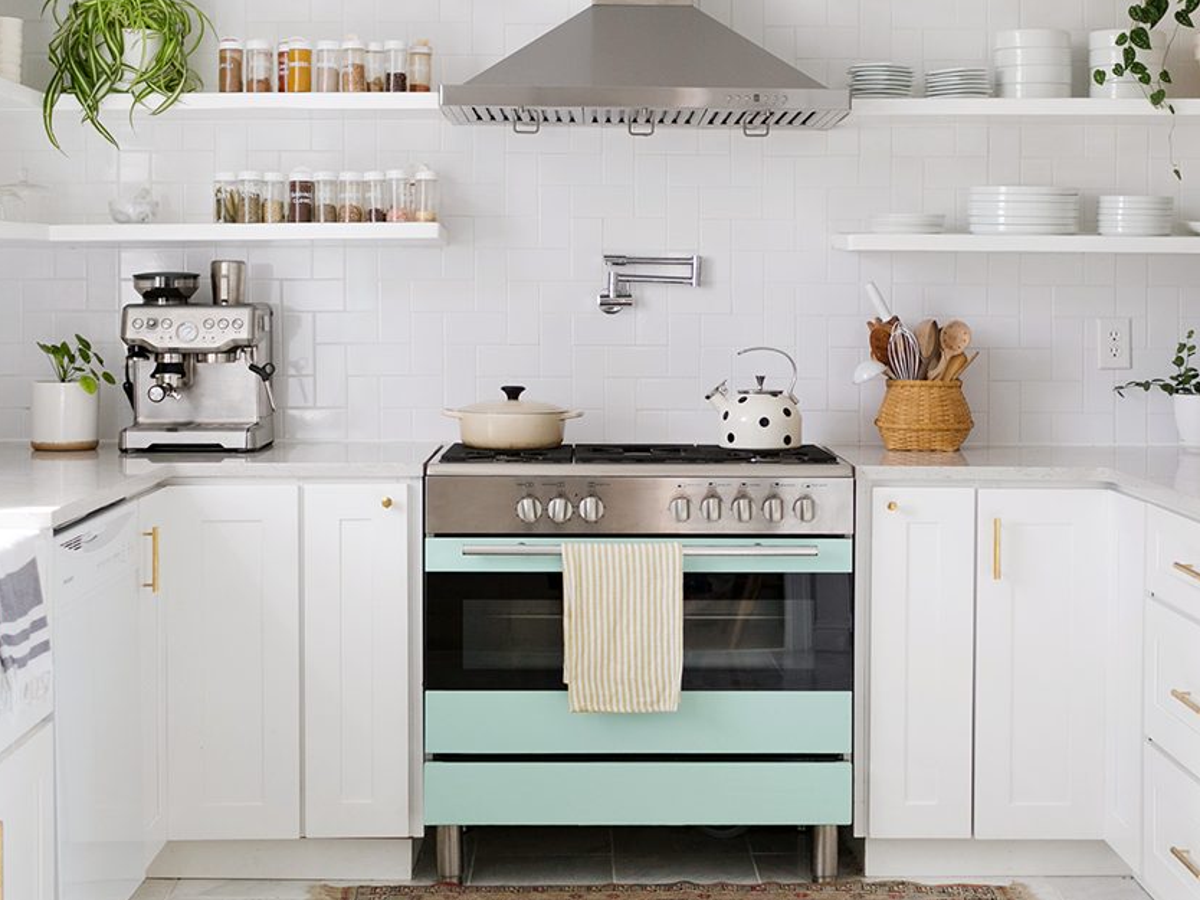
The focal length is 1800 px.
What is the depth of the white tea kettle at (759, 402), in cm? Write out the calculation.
Endpoints: (754, 346), (754, 450)
Actual size ≈ 22.8 cm
Size in the image = 450 - 346 = 104 px
Distance = focal length * actual size / size in the image = 1800 * 22.8 / 104 = 394.6 cm
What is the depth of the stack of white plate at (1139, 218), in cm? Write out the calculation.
Endpoints: (1096, 215), (1173, 215)
Actual size ≈ 17.6 cm
Size in the image = 1173 - 1096 = 77 px
Distance = focal length * actual size / size in the image = 1800 * 17.6 / 77 = 411.4 cm
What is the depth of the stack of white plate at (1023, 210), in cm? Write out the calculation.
Endpoints: (967, 210), (1079, 210)
Actual size ≈ 25.7 cm
Size in the image = 1079 - 967 = 112 px
Distance = focal length * actual size / size in the image = 1800 * 25.7 / 112 = 413.0 cm
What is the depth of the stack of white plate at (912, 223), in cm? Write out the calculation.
Endpoints: (870, 223), (944, 223)
Actual size ≈ 17.2 cm
Size in the image = 944 - 870 = 74 px
Distance = focal length * actual size / size in the image = 1800 * 17.2 / 74 = 418.4 cm
